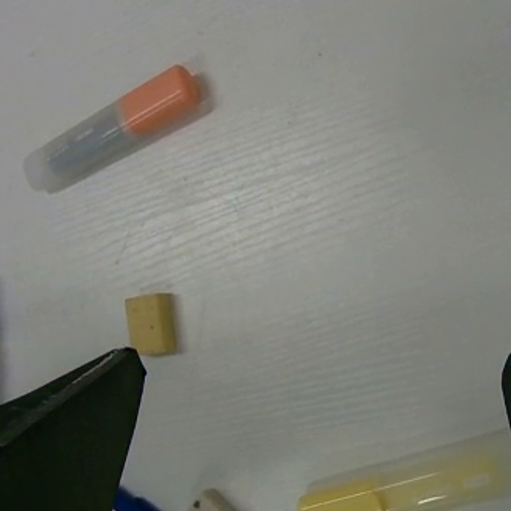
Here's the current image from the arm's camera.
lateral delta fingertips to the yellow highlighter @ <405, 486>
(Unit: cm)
Right: 4.1 centimetres
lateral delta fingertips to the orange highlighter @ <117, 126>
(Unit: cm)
Left: 11.1 centimetres
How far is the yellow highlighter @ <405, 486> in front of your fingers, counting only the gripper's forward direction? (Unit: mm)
33 millimetres
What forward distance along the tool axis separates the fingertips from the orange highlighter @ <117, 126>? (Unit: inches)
7.8 inches
